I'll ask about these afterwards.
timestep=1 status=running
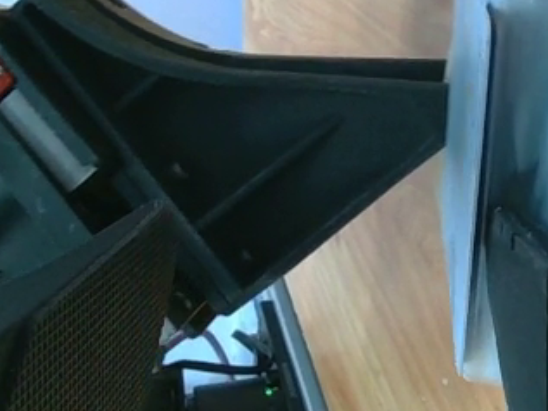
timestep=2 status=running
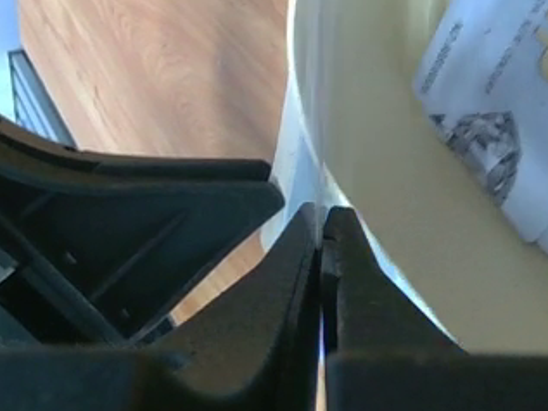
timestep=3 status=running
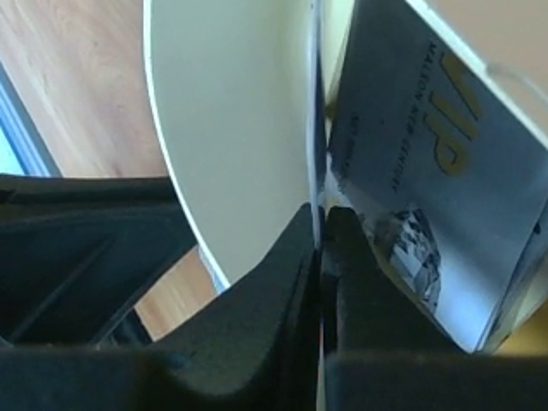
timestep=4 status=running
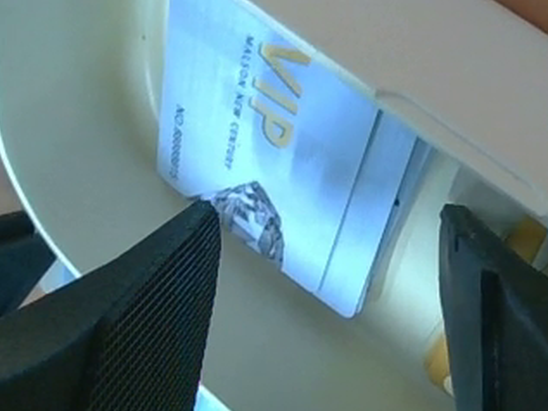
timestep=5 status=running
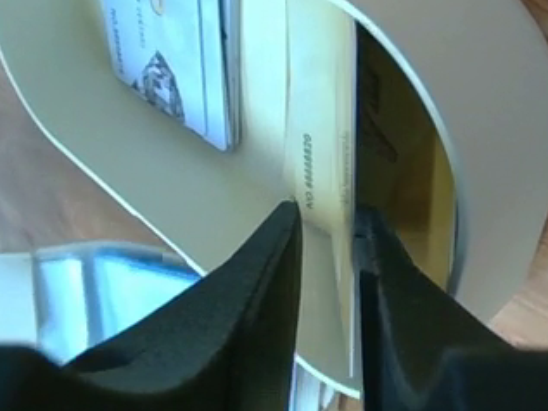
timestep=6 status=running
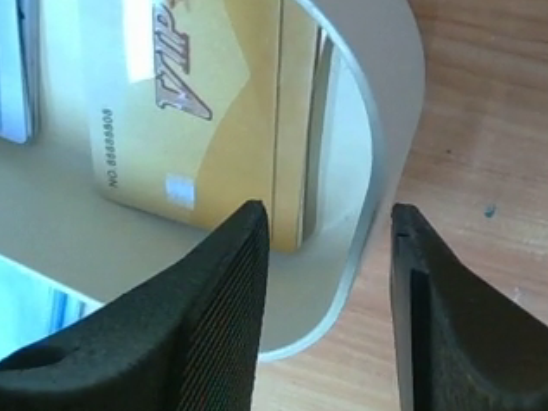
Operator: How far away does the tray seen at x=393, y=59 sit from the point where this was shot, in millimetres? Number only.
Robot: 141
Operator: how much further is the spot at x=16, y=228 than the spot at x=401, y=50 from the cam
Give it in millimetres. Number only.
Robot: 57
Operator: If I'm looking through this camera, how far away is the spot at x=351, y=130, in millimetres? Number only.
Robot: 176
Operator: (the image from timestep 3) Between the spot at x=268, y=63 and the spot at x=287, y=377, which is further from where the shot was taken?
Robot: spot at x=268, y=63
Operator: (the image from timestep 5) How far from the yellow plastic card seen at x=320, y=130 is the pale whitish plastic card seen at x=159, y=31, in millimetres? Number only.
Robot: 74
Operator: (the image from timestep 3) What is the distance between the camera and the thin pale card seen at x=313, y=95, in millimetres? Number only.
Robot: 179
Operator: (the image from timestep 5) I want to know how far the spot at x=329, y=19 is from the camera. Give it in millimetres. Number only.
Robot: 169
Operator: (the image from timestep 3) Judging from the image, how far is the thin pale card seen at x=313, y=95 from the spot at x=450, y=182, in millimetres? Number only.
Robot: 54
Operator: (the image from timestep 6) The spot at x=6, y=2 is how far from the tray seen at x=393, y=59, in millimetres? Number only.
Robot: 109
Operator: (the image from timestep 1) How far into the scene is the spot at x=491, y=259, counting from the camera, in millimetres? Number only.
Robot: 140
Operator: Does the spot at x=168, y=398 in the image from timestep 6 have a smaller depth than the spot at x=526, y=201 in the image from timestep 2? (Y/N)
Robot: Y
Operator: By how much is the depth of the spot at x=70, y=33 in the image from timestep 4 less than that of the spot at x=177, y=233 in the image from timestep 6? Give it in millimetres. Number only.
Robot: 46
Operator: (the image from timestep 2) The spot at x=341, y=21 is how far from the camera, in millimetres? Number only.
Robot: 178
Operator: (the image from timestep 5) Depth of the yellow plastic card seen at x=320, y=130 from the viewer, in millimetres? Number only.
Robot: 186
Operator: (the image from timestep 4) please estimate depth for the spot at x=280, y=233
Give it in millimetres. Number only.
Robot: 177
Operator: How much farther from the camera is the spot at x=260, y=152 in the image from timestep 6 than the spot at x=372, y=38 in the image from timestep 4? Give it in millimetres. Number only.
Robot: 87
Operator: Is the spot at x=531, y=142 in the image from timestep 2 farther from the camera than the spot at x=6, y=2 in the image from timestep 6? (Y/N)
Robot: N
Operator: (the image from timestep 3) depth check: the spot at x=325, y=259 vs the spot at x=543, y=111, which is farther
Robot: spot at x=325, y=259
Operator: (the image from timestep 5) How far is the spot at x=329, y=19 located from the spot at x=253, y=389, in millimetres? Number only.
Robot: 106
